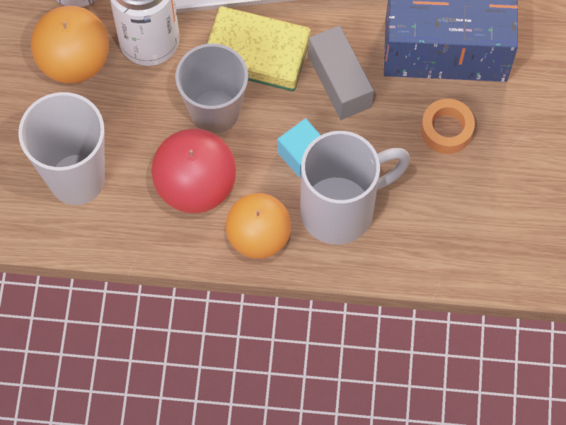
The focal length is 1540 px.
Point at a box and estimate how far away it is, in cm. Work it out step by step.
Location: (451, 39)
Edge pixels: (385, 37), (517, 41)
Size in the image = sqrt((517 - 385)^2 + (41 - 37)^2) = 132 px
Physical size ≈ 12.5 cm
Distance = focal length * physical size / size in the image = 1540 * 12.5 / 132 = 145.8 cm
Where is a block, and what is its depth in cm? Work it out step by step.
Location: (296, 144)
Edge pixels: (285, 161), (318, 132)
Size in the image = sqrt((318 - 285)^2 + (161 - 132)^2) = 44 px
Physical size ≈ 4.4 cm
Distance = focal length * physical size / size in the image = 1540 * 4.4 / 44 = 154.0 cm
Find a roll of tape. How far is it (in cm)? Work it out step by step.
Location: (450, 110)
Edge pixels: (441, 152), (454, 100)
Size in the image = sqrt((454 - 441)^2 + (152 - 100)^2) = 54 px
Physical size ≈ 5.3 cm
Distance = focal length * physical size / size in the image = 1540 * 5.3 / 54 = 151.1 cm
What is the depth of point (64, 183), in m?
1.406
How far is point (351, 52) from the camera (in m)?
1.490
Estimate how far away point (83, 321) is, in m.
2.306
